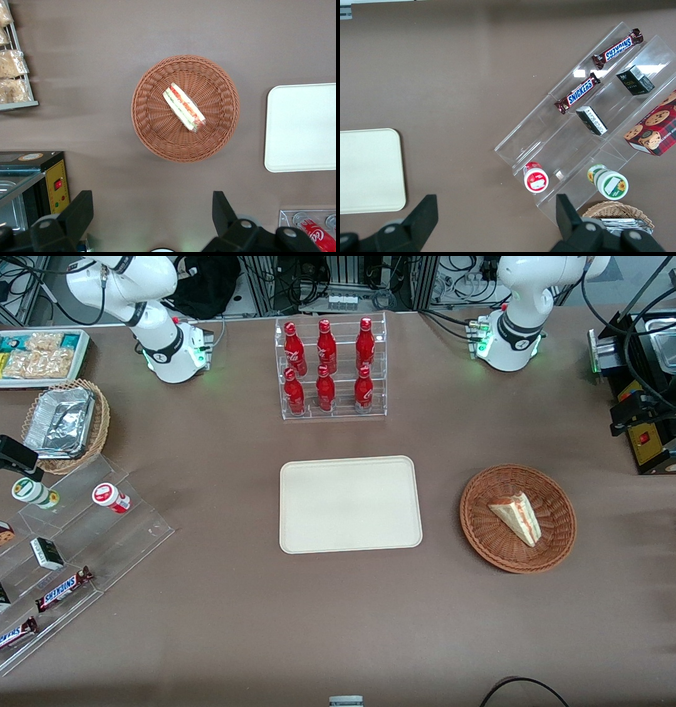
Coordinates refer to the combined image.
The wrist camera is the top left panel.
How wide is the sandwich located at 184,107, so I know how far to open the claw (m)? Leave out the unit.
0.054

